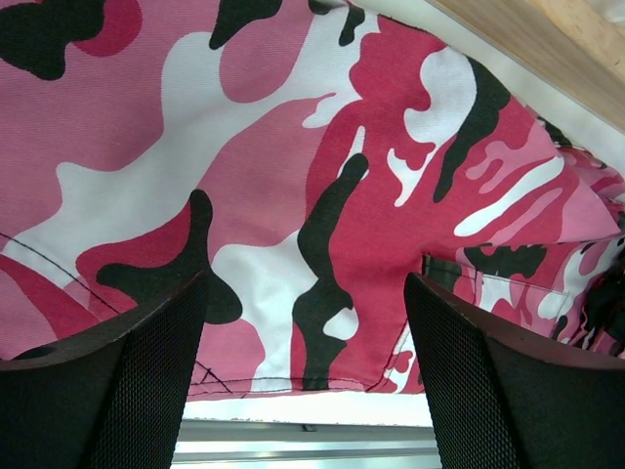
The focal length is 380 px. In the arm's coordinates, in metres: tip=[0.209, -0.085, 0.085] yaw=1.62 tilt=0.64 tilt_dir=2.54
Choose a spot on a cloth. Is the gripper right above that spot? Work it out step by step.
Cloth: at (296, 150)
Where the gripper would land: (259, 234)
Gap right in the picture ≈ 0.021 m
Gap up in the picture ≈ 0.041 m
Picture right, in the arm's axes = (cos(yaw), sin(yaw)) = (cos(1.62), sin(1.62)) = (-0.049, 0.999)
Picture up, in the arm's axes = (-sin(yaw), cos(yaw)) = (-0.999, -0.049)
Move = gap right × picture right + gap up × picture up = 0.021 × (-0.049, 0.999) + 0.041 × (-0.999, -0.049) = (-0.042, 0.019) m
Target = tip + move = (0.209, -0.085) + (-0.042, 0.019) = (0.167, -0.066) m
Length of the move = √((-0.042)² + 0.019²) = 0.046 m
Lined up (within 0.02 m)? 0.046 ≥ 0.02, so no
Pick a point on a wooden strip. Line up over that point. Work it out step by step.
Wooden strip: at (559, 38)
Where the gripper would land: (259, 234)
Gap right in the picture ≈ 0.156 m
Gap up in the picture ≈ 0.095 m
Picture right, in the arm's axes = (cos(yaw), sin(yaw)) = (cos(1.62), sin(1.62)) = (-0.049, 0.999)
Picture up, in the arm's axes = (-sin(yaw), cos(yaw)) = (-0.999, -0.049)
Move = gap right × picture right + gap up × picture up = 0.156 × (-0.049, 0.999) + 0.095 × (-0.999, -0.049) = (-0.103, 0.151) m
Target = tip + move = (0.209, -0.085) + (-0.103, 0.151) = (0.106, 0.066) m
Length of the move = √((-0.103)² + 0.151²) = 0.183 m
Lined up already (within 0.02 m)? 0.183 ≥ 0.02, so no
